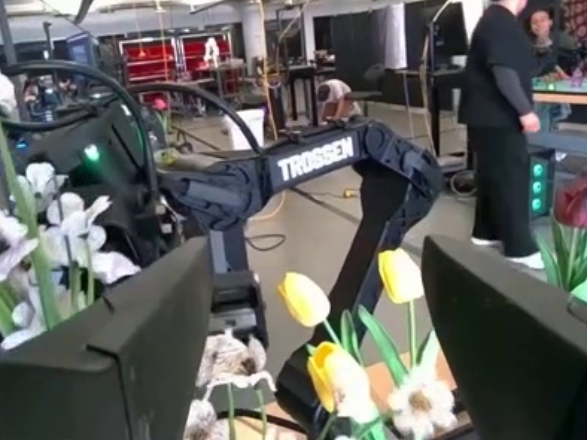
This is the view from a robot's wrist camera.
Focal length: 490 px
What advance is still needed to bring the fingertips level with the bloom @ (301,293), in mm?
237 mm.
